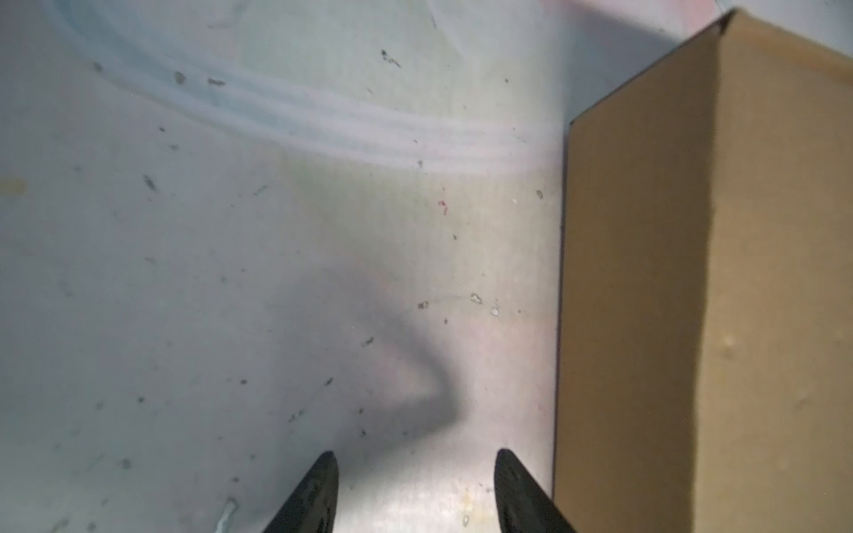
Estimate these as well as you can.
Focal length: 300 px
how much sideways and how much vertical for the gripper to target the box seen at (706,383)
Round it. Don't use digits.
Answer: right: seven centimetres and up: three centimetres
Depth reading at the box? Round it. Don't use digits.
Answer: eight centimetres
